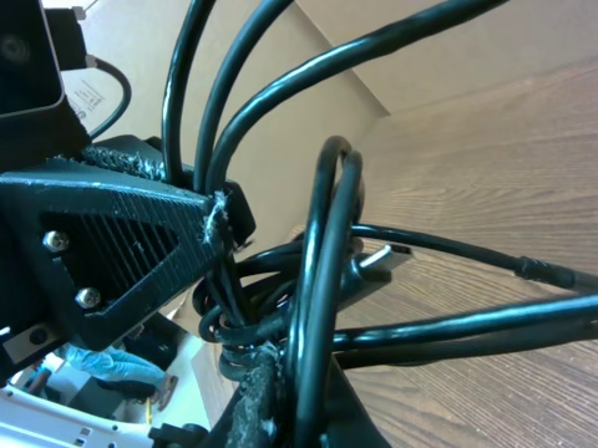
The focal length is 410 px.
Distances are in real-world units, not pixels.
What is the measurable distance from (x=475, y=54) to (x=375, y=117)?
1.385 feet

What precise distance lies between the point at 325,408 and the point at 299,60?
41.79 inches

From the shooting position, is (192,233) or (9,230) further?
(9,230)

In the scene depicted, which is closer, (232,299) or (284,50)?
(232,299)

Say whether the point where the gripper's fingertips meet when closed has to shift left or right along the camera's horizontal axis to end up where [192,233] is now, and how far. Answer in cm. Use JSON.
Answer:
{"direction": "left", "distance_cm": 3.0}

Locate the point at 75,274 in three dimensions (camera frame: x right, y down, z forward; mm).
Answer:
(-71, 16, 129)

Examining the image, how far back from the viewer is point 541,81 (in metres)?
0.642

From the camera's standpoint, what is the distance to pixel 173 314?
3.125ft

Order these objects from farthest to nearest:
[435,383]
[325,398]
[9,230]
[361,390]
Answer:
1. [361,390]
2. [435,383]
3. [9,230]
4. [325,398]

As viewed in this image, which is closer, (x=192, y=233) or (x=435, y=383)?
(x=192, y=233)

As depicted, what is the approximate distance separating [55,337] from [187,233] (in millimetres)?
79

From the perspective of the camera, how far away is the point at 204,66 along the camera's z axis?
37.79 inches

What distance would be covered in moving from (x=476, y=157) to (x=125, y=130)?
2.406ft

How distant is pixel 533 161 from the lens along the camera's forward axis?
0.533 meters

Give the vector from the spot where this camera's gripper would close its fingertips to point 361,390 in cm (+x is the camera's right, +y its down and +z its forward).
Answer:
(7.5, 17.0, 39.9)

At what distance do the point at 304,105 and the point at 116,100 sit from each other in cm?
44.9

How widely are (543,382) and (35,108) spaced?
40.2 centimetres

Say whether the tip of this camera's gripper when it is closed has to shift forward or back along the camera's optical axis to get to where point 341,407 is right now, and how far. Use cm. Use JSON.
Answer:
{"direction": "back", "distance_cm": 2.8}

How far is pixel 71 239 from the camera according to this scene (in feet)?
0.416

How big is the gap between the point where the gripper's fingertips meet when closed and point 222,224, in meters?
0.041

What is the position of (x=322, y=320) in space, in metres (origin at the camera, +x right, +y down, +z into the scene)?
(0.004, 0.018, 0.077)

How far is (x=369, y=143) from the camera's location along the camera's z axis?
3.419ft

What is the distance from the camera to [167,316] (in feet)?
3.123

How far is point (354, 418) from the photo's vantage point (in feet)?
0.207

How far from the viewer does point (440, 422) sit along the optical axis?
0.389 m

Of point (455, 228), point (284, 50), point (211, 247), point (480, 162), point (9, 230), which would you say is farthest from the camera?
point (284, 50)

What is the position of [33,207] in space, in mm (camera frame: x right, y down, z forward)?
(-79, -5, 121)
